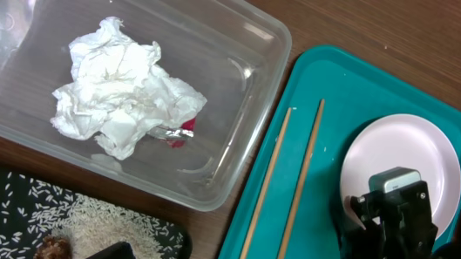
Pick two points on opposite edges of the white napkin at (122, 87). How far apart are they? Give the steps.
Physical size ≈ 11.6 cm
Endpoints: (68, 136), (160, 55)
Size in the image = √((160 − 68)² + (136 − 55)²) = 123 px
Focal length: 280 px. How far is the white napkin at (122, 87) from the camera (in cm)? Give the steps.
Distance = focal length × physical size / size in the image = 280 × 11.6 / 123 = 26.4 cm
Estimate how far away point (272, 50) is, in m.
0.278
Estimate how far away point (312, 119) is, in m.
0.372
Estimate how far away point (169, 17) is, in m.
0.326
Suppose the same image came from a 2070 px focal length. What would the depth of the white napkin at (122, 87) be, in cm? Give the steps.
Distance = focal length × physical size / size in the image = 2070 × 11.6 / 123 = 195.2 cm
